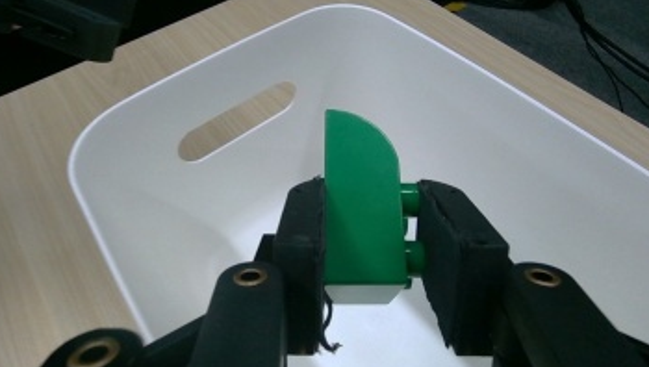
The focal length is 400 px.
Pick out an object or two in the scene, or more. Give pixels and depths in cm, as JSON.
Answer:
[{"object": "green rounded toy brick", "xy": [362, 210], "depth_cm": 9.6}]

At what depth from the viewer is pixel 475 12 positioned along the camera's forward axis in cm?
154.4

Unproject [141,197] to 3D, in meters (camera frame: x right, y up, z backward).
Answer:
(-0.101, -0.008, -0.225)

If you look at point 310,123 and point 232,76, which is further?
point 310,123

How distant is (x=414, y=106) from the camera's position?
24.7cm

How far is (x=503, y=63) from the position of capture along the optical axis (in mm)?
420

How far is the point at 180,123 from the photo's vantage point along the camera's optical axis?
0.22 metres

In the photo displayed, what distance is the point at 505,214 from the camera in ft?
0.78

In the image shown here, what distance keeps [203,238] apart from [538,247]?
0.710 ft

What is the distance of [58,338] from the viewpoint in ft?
0.92

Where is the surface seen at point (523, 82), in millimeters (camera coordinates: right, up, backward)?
(203, 103, -402)

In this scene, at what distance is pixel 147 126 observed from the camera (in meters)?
0.21

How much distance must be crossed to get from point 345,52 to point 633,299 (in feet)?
0.67

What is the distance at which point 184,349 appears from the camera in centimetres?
6.1

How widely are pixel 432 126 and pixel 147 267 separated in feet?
0.57

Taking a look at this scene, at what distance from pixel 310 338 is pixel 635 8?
202.7 cm

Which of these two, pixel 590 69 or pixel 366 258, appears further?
pixel 590 69

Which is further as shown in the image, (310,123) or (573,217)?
(310,123)
